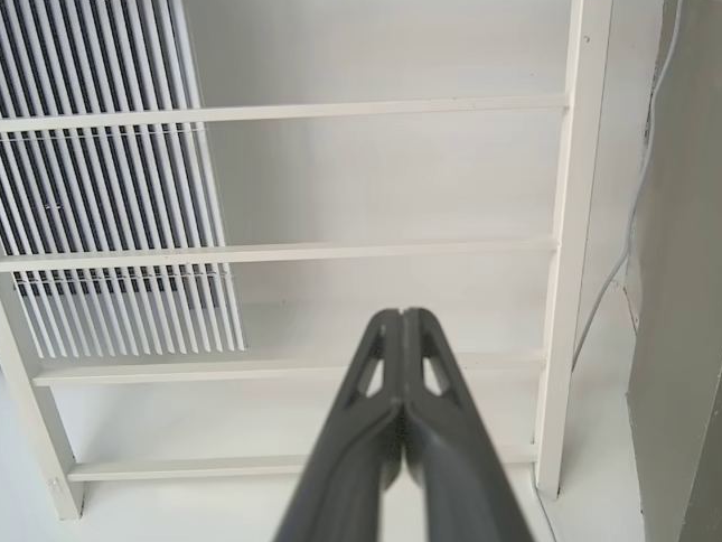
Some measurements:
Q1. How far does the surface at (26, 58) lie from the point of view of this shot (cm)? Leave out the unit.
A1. 72.4

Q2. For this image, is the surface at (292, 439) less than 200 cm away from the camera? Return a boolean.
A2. true

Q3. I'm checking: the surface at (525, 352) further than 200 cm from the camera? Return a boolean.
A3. false

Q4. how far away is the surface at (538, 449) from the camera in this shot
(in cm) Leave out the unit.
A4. 87.8

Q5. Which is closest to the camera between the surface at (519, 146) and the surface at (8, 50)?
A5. surface at (8, 50)

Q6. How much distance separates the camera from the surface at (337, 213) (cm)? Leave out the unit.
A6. 99.3

